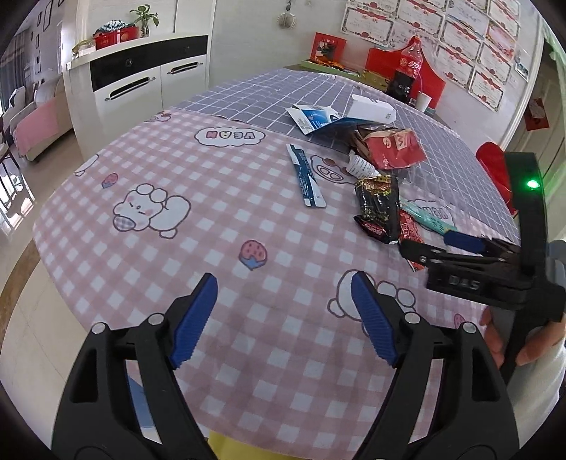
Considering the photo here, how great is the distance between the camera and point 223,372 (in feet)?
0.342

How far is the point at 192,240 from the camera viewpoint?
16.2cm

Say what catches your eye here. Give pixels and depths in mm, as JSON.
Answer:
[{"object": "paper cup", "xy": [422, 102], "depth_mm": 747}, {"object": "black packet", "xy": [378, 208], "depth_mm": 200}, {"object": "cola bottle", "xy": [409, 70], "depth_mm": 654}, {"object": "white cabinet", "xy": [141, 84], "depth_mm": 763}]

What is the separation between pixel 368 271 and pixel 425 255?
0.051 meters

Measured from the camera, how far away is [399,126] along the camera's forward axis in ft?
1.533

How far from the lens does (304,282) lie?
6.16 inches

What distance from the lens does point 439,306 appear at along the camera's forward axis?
154 mm

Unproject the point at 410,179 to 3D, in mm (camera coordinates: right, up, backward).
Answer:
(192, 59, -290)

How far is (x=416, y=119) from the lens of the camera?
0.601 metres

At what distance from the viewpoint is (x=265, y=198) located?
0.681 ft

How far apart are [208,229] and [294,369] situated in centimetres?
12.4

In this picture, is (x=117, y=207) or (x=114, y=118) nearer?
(x=117, y=207)

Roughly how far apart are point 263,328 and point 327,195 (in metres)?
0.148

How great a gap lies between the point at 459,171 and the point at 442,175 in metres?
0.126

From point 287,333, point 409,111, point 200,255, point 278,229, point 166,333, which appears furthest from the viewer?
point 409,111

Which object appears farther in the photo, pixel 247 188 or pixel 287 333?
pixel 247 188

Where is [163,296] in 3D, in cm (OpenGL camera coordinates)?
(-8.4, -5.4, -12.8)

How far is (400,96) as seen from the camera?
0.761m
